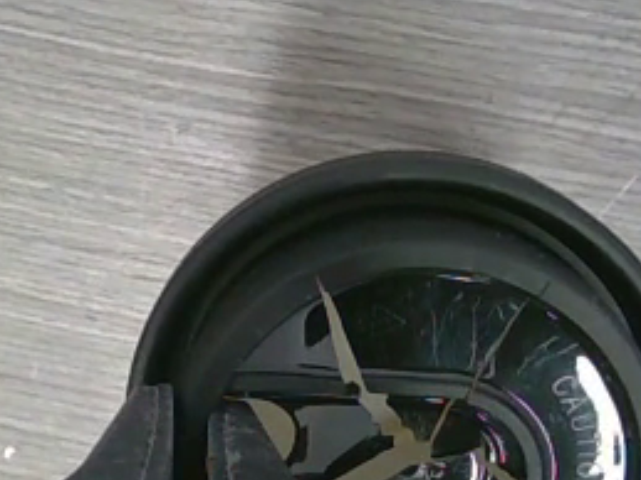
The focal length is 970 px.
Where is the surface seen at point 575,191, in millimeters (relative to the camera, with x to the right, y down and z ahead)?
(61, -11, 247)

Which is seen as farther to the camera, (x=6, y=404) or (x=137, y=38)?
(x=6, y=404)

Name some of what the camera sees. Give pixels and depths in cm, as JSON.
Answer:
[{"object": "black lid", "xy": [451, 382], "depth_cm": 14.8}]

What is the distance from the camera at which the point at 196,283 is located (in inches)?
5.91

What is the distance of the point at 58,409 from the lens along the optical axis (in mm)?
257

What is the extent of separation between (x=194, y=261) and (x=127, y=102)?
10.1 centimetres

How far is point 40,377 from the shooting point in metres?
0.26

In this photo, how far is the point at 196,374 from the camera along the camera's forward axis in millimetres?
144

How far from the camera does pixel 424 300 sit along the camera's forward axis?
0.482ft

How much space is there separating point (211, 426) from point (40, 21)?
0.460ft

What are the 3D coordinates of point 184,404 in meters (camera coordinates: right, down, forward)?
(-0.021, 0.025, 0.144)

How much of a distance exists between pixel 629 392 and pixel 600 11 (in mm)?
118

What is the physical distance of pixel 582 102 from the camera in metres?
0.24

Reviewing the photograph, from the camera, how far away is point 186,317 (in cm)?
15.1

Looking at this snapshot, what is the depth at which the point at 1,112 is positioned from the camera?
240 millimetres
